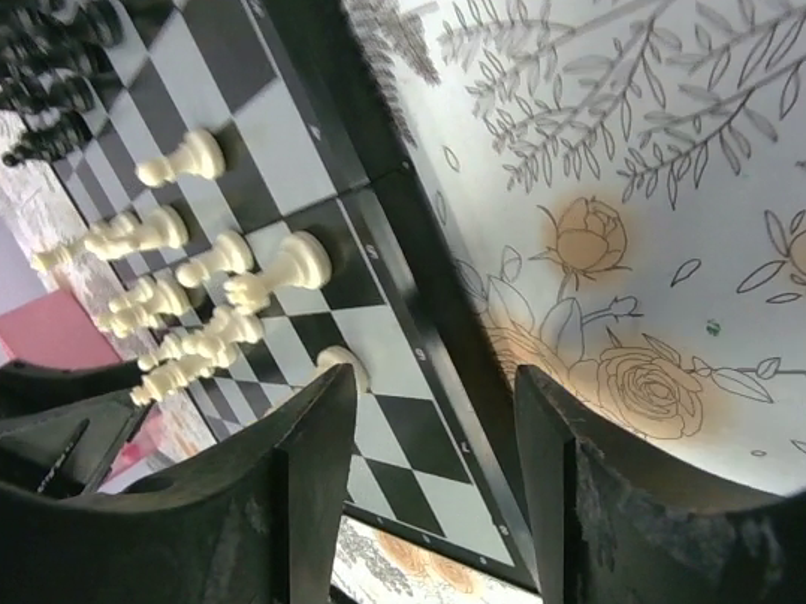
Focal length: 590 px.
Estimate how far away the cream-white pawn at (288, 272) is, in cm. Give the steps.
Actual span ≈ 2.8 cm
Edge pixels: (242, 307), (323, 247)
Span in the image = sqrt((323 - 242)^2 + (307 - 247)^2) = 101 px
Depth = focal length * actual span / span in the image = 590 * 2.8 / 101 = 16.4 cm
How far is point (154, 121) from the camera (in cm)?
20.7
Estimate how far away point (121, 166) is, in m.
0.253
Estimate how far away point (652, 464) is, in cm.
8.4
